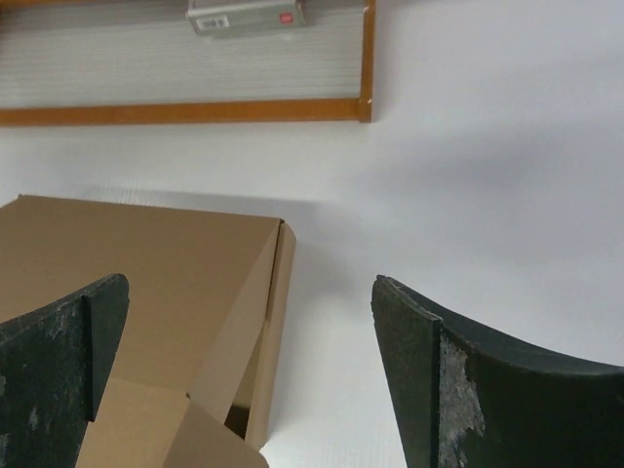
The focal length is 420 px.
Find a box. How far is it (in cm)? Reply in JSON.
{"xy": [238, 21], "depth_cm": 42.9}
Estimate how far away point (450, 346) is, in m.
0.085
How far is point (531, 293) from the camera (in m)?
0.343
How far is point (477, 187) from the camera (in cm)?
37.3
